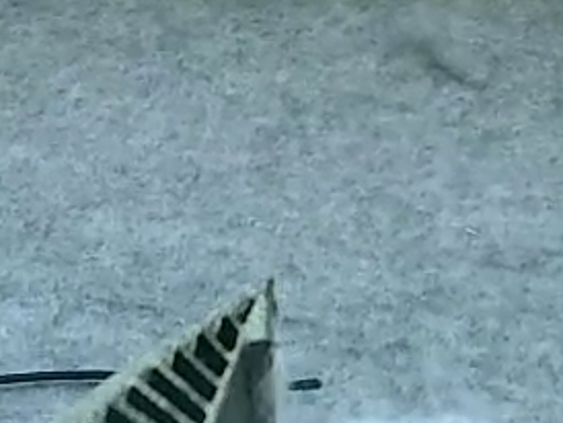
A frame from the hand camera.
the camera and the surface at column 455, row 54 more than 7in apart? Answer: Yes.
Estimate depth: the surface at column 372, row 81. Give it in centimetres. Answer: 30.2cm.
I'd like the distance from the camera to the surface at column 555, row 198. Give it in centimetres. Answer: 26.3cm.
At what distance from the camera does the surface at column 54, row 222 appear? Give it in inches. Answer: 11.4in.
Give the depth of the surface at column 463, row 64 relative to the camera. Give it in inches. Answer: 11.8in.
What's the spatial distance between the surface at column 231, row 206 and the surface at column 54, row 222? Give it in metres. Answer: 0.056m.
